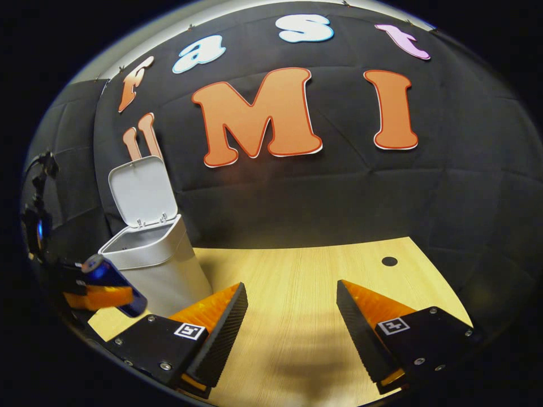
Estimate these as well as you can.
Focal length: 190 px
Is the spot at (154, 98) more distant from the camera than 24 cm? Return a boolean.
true
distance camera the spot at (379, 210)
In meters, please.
0.480 m
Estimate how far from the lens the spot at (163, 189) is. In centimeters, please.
39.6 cm
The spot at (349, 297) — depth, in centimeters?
10.4 cm
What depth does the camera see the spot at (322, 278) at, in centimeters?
46.6 cm
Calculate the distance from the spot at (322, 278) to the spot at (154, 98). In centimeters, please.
87.8 cm
